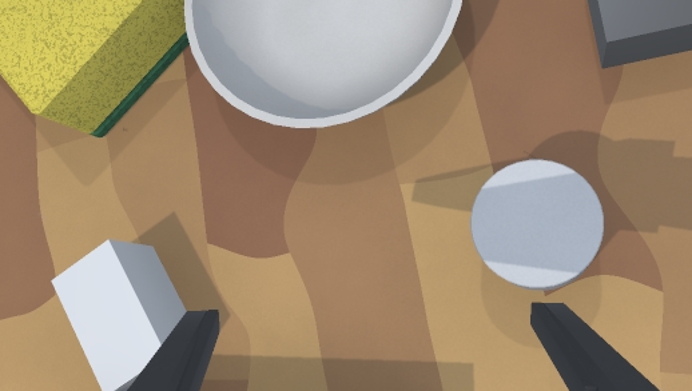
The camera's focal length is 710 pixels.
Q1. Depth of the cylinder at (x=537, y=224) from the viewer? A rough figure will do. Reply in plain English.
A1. Its depth is about 20 cm.

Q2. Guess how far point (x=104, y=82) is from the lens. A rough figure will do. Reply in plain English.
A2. I'd say 26 cm.

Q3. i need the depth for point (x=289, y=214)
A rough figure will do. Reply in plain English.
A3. It's roughly 25 cm from the lens.

